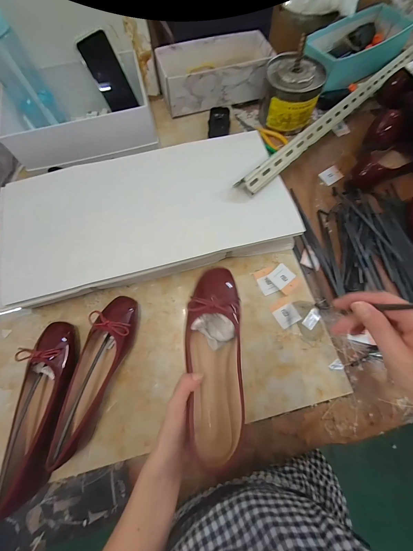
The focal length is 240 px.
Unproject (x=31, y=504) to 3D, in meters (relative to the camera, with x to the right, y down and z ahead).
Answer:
(-0.275, 0.362, 0.374)

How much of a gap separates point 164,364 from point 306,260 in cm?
34.2

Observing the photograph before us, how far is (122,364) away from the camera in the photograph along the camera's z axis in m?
0.419

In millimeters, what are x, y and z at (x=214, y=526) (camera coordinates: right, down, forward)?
(9, 271, 257)

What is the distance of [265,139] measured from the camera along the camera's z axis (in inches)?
23.64

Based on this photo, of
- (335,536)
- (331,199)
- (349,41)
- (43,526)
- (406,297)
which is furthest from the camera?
(349,41)

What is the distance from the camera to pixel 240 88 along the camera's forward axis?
1.945ft

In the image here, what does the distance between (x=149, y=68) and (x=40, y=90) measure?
24.9 cm

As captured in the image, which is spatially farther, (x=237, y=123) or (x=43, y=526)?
(x=237, y=123)

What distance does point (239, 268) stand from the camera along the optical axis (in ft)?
1.563

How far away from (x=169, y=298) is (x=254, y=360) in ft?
0.632

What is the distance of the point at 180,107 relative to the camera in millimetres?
597

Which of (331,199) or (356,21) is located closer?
(331,199)

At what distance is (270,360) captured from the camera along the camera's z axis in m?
0.418

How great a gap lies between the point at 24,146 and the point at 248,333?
0.574m

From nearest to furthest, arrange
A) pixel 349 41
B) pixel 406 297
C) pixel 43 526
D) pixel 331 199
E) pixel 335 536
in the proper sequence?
pixel 335 536
pixel 43 526
pixel 406 297
pixel 331 199
pixel 349 41

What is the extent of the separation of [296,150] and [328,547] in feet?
1.832

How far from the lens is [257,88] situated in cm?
59.5

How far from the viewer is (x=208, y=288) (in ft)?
1.150

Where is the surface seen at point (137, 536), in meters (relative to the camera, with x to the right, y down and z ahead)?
(-0.078, 0.294, 0.268)

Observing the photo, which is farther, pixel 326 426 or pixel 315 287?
pixel 315 287

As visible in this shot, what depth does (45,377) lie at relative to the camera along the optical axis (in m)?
0.406

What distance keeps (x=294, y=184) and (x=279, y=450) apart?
529 millimetres
